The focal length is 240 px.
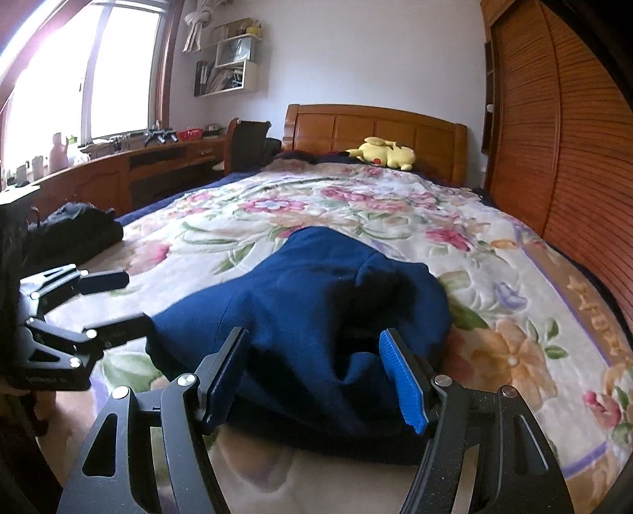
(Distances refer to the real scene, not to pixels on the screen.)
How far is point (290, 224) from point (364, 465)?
489 millimetres

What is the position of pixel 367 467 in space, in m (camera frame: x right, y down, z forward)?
(0.038, 0.141, 0.126)

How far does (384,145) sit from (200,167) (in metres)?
1.336

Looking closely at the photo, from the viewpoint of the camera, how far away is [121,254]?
0.387 m

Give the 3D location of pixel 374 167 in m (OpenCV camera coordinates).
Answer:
(0.379, -0.601, 1.399)

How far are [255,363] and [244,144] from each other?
4.776ft

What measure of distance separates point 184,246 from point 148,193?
123.0 centimetres

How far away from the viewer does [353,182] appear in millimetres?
1149

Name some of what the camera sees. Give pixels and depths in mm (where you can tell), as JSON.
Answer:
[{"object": "yellow plush toy", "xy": [382, 153], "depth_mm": 1414}, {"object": "desk", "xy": [119, 170]}, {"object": "wooden headboard", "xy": [376, 126], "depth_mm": 1589}, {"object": "garment", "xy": [301, 301]}]

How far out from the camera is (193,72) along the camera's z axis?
1533 millimetres

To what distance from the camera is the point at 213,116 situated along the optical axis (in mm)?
1902

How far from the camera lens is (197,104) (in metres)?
1.767

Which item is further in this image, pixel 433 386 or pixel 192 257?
pixel 192 257

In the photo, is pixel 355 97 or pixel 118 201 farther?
pixel 355 97

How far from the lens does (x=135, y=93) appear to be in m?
1.168

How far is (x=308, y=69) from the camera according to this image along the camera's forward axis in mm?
1570

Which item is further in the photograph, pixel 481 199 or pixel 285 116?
pixel 285 116

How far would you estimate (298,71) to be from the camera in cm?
159.5
